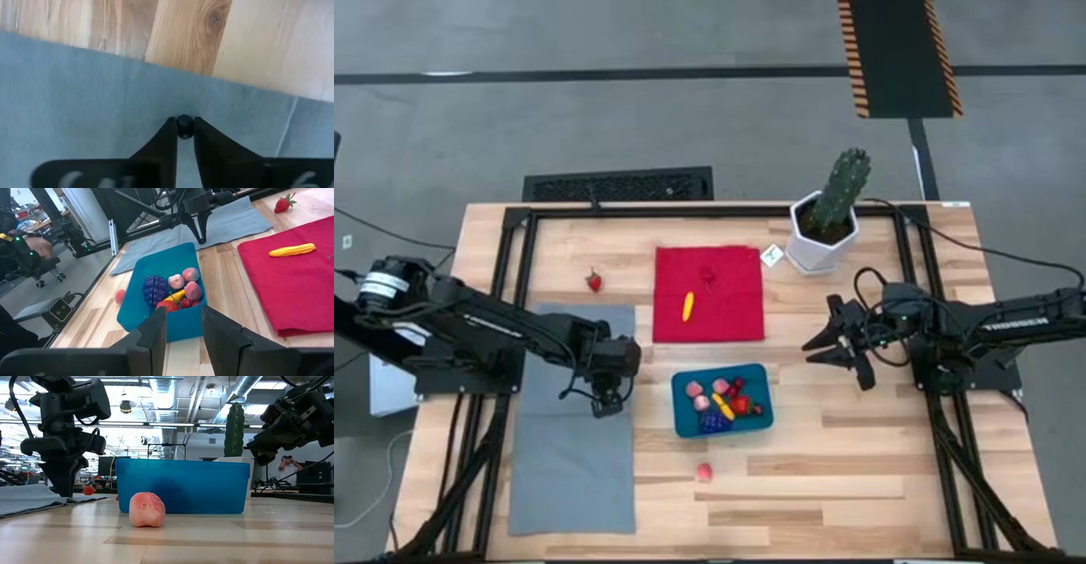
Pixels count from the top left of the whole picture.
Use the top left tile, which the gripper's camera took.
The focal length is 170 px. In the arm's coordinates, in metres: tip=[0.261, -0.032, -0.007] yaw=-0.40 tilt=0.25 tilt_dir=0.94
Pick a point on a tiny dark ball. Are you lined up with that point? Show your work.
Tiny dark ball: pixel (184, 125)
Spot straight below the gripper: (184, 124)
Error right in the picture ≈ 0.000 m
Error up in the picture ≈ 0.001 m
Picture right, in the arm's axes = (cos(yaw), sin(yaw)) = (cos(-0.40), sin(-0.40)) = (0.921, -0.389)
Picture up, in the arm's axes = (-sin(yaw), cos(yaw)) = (0.389, 0.921)
Move = error right · picture right + error up · picture up = 0.000 · (0.921, -0.389) + 0.001 · (0.389, 0.921) = (0.000, 0.001) m
New position = tip + move = (0.261, -0.032) + (0.000, 0.001) = (0.261, -0.031) m
Length of the move = √(0.000² + 0.001²) = 0.001 m
Lined up (within 0.02 m)? 0.001 < 0.02, so yes
